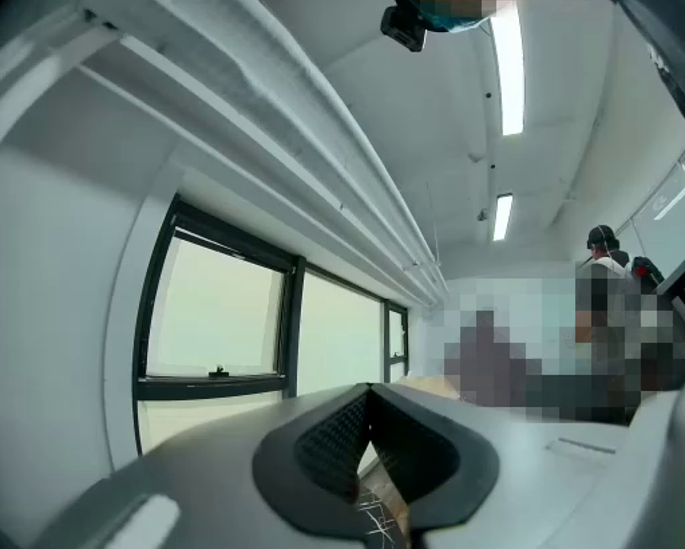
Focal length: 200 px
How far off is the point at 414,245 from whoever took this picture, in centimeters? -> approximately 174 centimeters
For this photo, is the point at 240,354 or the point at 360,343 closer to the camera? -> the point at 240,354
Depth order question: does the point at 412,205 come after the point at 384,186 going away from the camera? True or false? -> true
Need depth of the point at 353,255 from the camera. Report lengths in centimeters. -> approximately 172 centimeters
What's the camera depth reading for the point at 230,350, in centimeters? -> approximately 108 centimeters
